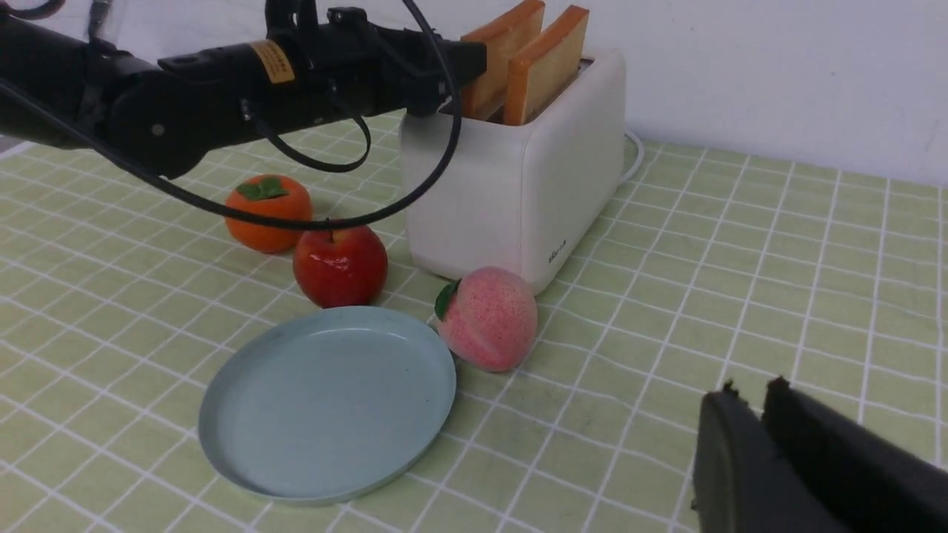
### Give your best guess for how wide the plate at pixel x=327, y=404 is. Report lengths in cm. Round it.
I'd put it at 18 cm.

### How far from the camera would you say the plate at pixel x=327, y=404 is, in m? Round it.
About 0.51 m.

